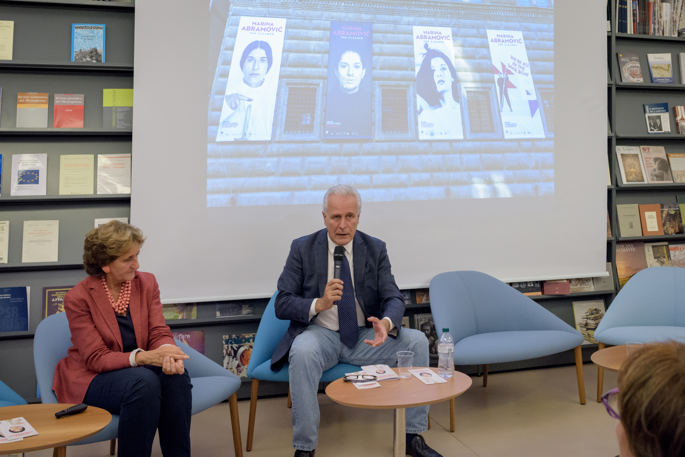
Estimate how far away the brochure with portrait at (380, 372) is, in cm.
201.8
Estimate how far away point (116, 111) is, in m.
2.941
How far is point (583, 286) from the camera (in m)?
3.600
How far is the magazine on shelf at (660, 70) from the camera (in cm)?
385.9
